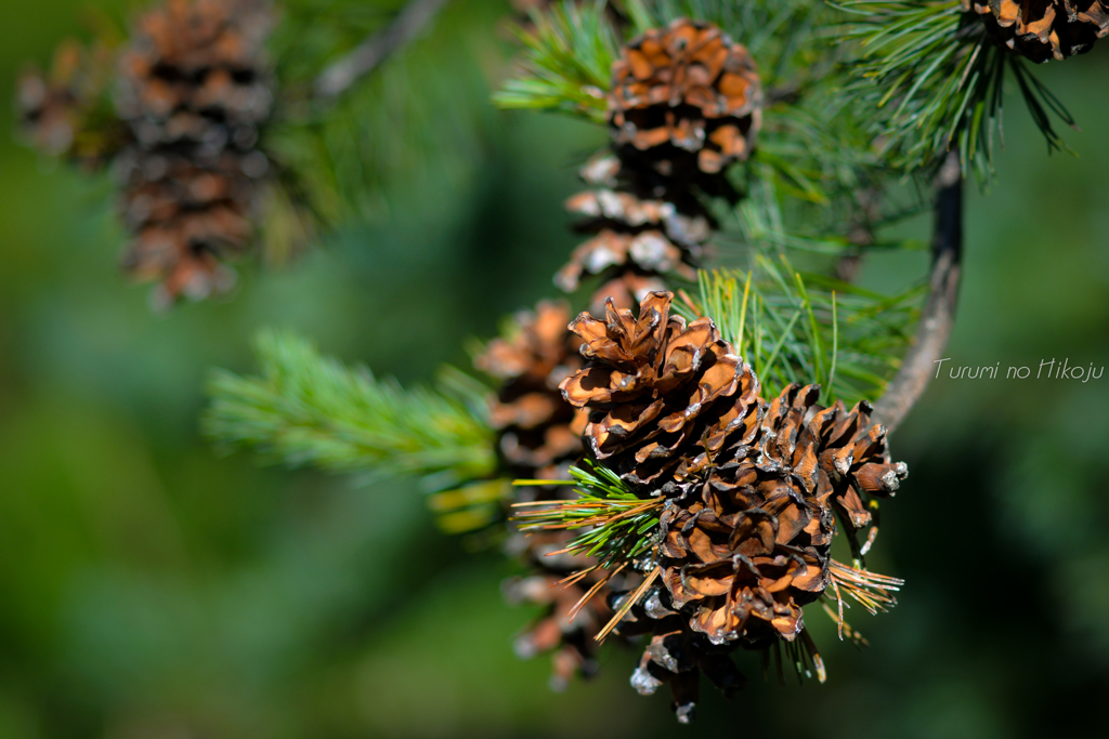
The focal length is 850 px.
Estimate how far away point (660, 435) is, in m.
0.160
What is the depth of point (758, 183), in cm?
22.1
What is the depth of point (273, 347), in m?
0.263
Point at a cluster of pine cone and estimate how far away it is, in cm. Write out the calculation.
Location: (672, 397)
Edge pixels: (649, 31), (688, 718)
Span in pixels = sqrt((688 - 649)^2 + (718 - 31)^2) = 688 px
True span: about 13.1 cm
Distance = focal length * true span / span in pixels = 850 * 13.1 / 688 = 16.2 cm
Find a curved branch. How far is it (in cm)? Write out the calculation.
Location: (936, 303)
Edge pixels: (891, 431), (956, 152)
Span in pixels = sqrt((956 - 891)^2 + (431 - 152)^2) = 286 px
True span: about 6.2 cm
Distance = focal length * true span / span in pixels = 850 * 6.2 / 286 = 18.4 cm
